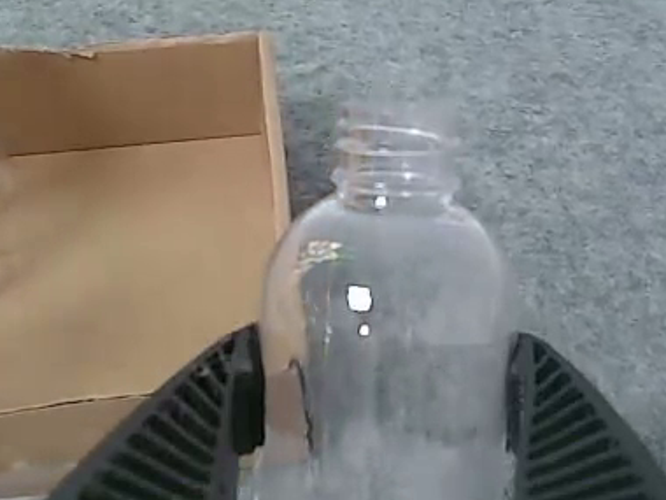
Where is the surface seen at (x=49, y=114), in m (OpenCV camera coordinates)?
(-0.092, -0.044, 0.262)

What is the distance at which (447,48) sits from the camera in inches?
11.75

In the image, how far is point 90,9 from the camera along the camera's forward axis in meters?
0.321

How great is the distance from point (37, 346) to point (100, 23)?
0.144m

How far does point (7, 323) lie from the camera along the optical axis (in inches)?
9.27

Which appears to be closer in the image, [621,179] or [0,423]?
[0,423]

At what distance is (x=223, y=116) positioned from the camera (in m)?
0.268

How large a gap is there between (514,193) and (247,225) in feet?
0.285

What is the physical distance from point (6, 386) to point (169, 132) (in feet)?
0.313

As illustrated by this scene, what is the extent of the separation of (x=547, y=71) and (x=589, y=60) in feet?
0.057

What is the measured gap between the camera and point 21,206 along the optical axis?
261 millimetres

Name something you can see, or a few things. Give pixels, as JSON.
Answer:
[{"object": "uncapped bottle", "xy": [384, 299]}]

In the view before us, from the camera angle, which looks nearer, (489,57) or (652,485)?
(652,485)

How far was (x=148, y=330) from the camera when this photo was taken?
231mm

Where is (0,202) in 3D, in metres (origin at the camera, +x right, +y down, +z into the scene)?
(-0.106, -0.016, 0.262)

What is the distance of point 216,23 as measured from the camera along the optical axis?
0.311 m

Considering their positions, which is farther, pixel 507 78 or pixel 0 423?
pixel 507 78

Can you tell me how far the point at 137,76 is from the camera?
0.253m
